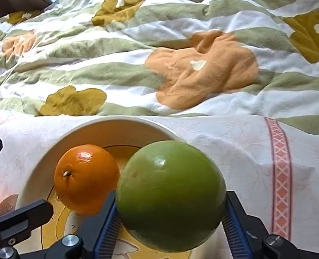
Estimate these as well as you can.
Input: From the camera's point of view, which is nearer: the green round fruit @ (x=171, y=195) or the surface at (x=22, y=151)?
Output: The green round fruit @ (x=171, y=195)
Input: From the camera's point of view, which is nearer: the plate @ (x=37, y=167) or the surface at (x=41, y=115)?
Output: The plate @ (x=37, y=167)
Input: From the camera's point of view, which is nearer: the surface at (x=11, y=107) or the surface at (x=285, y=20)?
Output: The surface at (x=285, y=20)
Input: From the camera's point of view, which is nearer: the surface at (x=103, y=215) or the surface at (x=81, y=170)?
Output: The surface at (x=103, y=215)
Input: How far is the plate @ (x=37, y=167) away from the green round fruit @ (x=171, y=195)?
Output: 0.189 m
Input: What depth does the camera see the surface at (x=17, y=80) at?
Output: 0.808 m
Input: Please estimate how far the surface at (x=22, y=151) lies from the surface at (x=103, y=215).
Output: 0.262 m
